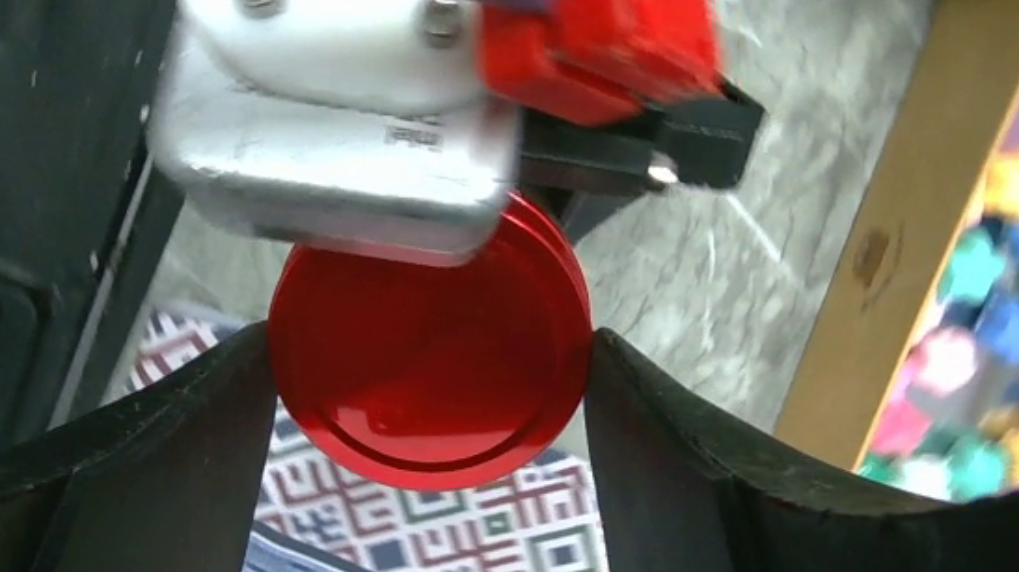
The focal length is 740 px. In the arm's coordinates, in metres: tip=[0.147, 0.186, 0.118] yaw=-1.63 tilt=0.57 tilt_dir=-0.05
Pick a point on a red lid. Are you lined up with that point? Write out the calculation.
Red lid: at (429, 377)
Where the gripper would land: (427, 344)
Error right in the picture ≈ 0.001 m
Error up in the picture ≈ 0.000 m
Picture right, in the arm's axes = (cos(yaw), sin(yaw)) = (cos(-1.63), sin(-1.63)) = (-0.059, -0.998)
Picture up, in the arm's axes = (-sin(yaw), cos(yaw)) = (0.998, -0.059)
Move = error right × picture right + error up × picture up = 0.001 × (-0.059, -0.998) + 0.000 × (0.998, -0.059) = (0.000, -0.001) m
Target = tip + move = (0.147, 0.186) + (0.000, -0.001) = (0.147, 0.185) m
Length of the move = √(0.000² + (-0.001)²) = 0.001 m
Lined up (within 0.02 m)? 0.001 < 0.02, so yes
